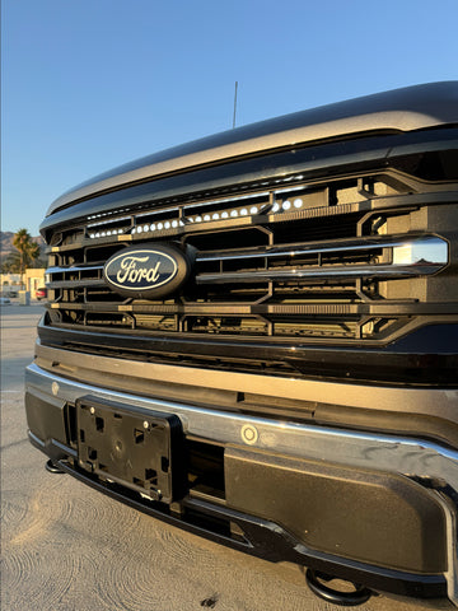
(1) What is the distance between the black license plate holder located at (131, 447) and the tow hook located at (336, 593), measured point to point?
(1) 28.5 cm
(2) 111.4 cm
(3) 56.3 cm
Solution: (3) 56.3 cm
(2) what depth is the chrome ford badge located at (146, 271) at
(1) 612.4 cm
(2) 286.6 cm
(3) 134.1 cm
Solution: (3) 134.1 cm
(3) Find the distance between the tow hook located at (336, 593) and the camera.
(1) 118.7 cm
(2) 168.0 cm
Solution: (1) 118.7 cm
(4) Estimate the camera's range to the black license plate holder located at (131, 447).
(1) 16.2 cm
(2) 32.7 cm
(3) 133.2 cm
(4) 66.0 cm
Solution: (3) 133.2 cm
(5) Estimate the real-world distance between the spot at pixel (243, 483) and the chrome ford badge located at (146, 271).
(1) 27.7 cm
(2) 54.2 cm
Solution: (2) 54.2 cm
